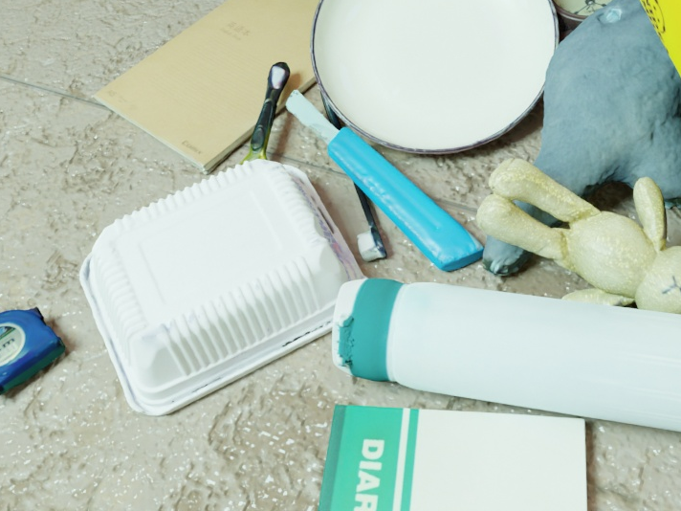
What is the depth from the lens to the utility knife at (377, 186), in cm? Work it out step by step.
Edge pixels: (294, 91), (468, 265)
Actual size parallel to the image plane ≈ 17.9 cm
Size in pixels = √((468 - 294)² + (265 - 91)²) = 246 px
Focal length ≈ 880 px
Distance = focal length × actual size / size in pixels = 880 × 17.9 / 246 = 64.0 cm
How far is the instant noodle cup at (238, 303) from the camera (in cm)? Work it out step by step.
Edge pixels: (102, 337), (334, 222)
Actual size parallel to the image plane ≈ 17.1 cm
Size in pixels = √((334 - 102)² + (337 - 222)²) = 259 px
Distance = focal length × actual size / size in pixels = 880 × 17.1 / 259 = 58.1 cm
